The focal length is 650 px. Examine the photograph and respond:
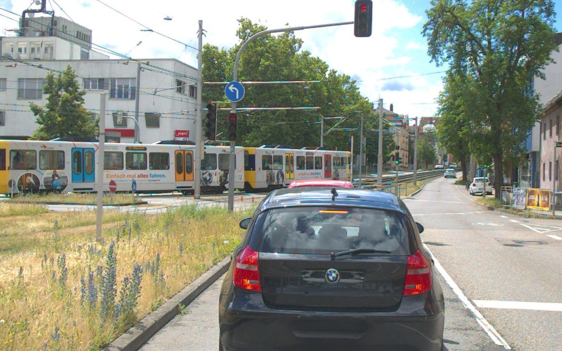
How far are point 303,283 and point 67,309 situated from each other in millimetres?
3219

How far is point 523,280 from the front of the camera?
32.6 feet

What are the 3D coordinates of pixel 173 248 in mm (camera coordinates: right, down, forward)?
(-1786, 1168, 10863)

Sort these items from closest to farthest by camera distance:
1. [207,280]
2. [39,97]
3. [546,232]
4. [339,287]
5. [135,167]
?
[339,287]
[207,280]
[546,232]
[135,167]
[39,97]

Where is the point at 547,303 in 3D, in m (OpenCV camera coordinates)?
(3.36, 1.54, 8.03)

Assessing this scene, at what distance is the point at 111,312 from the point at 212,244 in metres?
6.07

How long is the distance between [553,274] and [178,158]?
36985 mm

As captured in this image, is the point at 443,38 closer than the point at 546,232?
No

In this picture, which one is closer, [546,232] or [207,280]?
[207,280]

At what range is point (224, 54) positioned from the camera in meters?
79.0

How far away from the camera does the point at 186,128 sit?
72.4 metres

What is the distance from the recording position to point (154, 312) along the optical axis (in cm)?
672

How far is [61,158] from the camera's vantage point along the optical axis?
4266cm

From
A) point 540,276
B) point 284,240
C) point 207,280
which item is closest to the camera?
point 284,240

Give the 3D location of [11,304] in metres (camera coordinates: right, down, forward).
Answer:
(-2.68, 1.23, 6.55)

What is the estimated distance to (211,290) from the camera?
869cm

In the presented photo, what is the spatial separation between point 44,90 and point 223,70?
72.5ft

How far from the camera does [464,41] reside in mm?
39121

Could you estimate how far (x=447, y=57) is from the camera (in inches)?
1547

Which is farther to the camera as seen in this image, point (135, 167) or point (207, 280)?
point (135, 167)

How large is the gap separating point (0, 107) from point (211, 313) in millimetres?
74271

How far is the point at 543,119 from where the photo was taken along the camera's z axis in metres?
43.8

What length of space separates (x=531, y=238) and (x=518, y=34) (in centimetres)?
2079
